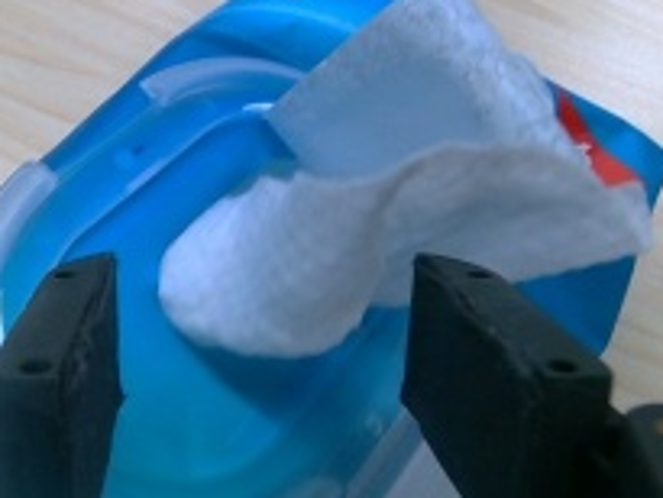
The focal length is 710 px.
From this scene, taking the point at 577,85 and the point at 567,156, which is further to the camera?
the point at 577,85

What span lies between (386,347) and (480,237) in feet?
0.112

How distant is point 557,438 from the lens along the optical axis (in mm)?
74

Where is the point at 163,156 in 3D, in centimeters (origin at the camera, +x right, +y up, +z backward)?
(-3.1, 1.7, -12.7)

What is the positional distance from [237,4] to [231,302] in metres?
0.070

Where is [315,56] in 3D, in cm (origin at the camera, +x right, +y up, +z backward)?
(-0.4, 3.9, -14.5)

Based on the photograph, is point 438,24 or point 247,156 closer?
point 438,24

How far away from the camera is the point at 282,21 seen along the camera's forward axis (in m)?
0.146

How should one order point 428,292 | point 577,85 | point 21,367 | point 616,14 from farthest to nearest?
point 616,14 > point 577,85 > point 428,292 > point 21,367

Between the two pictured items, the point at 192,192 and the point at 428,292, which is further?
the point at 192,192

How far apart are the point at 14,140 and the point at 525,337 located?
0.606 feet

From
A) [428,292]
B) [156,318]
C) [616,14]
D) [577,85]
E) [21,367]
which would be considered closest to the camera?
[21,367]

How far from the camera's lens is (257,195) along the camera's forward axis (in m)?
0.118

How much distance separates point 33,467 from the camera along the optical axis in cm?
6.7

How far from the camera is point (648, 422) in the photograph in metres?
0.072

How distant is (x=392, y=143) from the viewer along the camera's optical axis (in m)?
0.120

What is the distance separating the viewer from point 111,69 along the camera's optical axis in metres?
0.232

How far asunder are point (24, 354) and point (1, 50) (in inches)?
7.72

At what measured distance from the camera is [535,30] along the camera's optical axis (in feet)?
0.888

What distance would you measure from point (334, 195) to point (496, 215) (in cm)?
2.1

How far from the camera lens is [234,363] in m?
0.120

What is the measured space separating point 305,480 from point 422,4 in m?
0.080

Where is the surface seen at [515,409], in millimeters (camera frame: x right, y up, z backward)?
(18, -16, -75)
